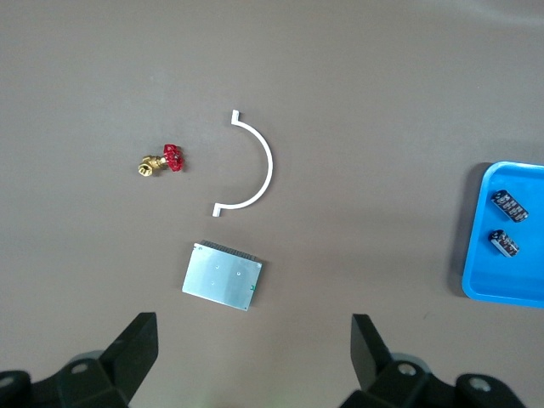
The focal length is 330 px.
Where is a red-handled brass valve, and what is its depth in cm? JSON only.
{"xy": [172, 159], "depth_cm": 58.0}
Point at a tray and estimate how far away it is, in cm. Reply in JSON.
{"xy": [497, 278], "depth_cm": 64.2}
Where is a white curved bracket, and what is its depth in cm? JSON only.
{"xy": [218, 207], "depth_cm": 61.4}
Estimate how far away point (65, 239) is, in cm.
64.8
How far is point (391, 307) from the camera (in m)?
0.654
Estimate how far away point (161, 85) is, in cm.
60.7
